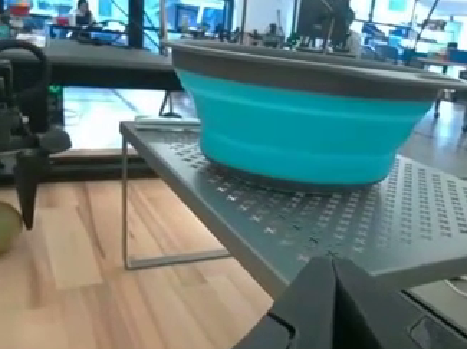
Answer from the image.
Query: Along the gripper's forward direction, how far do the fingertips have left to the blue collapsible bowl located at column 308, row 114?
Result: 0.156 m
